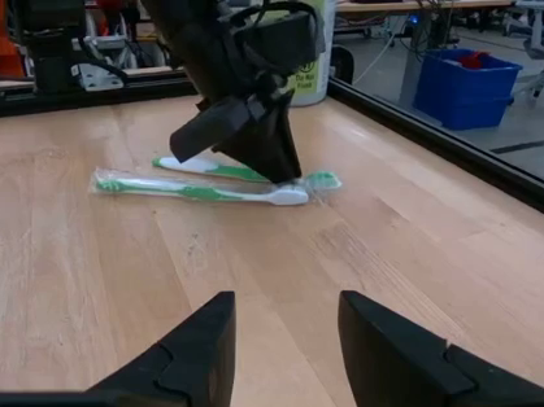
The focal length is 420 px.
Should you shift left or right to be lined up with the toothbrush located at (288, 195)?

Right.

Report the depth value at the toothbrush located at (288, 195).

35.5 centimeters.

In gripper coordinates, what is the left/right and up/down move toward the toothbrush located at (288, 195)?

Right: 2.5 centimeters and down: 3.8 centimeters.

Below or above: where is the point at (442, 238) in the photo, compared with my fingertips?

Above.

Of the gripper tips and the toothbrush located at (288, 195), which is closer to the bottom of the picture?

The gripper tips.

